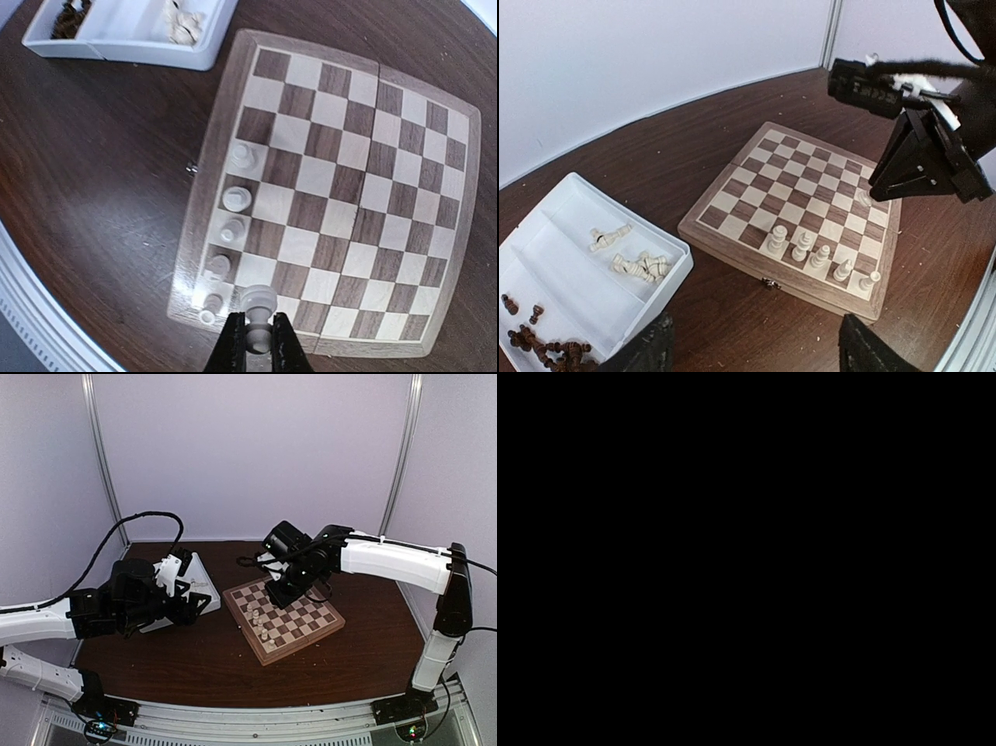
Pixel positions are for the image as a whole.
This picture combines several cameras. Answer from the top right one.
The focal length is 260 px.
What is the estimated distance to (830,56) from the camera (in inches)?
31.62

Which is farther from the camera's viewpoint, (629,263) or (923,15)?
(923,15)

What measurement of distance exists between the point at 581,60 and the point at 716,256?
1.487 feet

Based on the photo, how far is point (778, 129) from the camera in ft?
1.621

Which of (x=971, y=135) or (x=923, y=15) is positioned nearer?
(x=971, y=135)

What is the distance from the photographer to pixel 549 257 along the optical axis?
0.307 metres

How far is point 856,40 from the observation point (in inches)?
27.52

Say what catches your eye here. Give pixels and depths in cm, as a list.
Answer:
- dark worktop (732, 326): 28.6 cm

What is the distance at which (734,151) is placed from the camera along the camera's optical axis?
48.1cm

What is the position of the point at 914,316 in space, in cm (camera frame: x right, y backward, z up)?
(22.4, -29.4, -17.3)

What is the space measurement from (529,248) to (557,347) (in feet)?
0.578

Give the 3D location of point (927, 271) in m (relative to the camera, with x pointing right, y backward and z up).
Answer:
(0.272, -0.340, -0.121)

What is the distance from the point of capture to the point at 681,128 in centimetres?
52.3

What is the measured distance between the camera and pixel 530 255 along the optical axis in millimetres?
301

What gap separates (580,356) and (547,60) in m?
0.497

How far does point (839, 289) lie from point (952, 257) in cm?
24.3

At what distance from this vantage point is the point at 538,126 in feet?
1.332

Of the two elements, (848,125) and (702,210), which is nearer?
(702,210)
